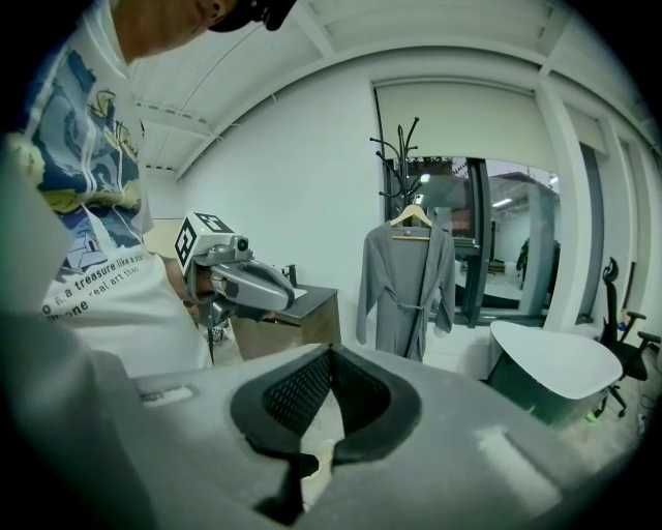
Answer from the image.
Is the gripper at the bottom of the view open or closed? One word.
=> Open
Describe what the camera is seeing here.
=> A fisheye view of a white room where a person in a printed white T-shirt holds a gripper device with a marker cube, with a grey garment on a coat rack, a white tub-like object and an office chair behind.
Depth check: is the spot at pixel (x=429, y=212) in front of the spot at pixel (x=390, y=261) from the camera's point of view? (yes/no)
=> no
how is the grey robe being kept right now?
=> on a hanger, hanging up
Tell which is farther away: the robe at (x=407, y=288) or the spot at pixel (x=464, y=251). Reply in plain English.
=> It would be the spot at pixel (x=464, y=251).
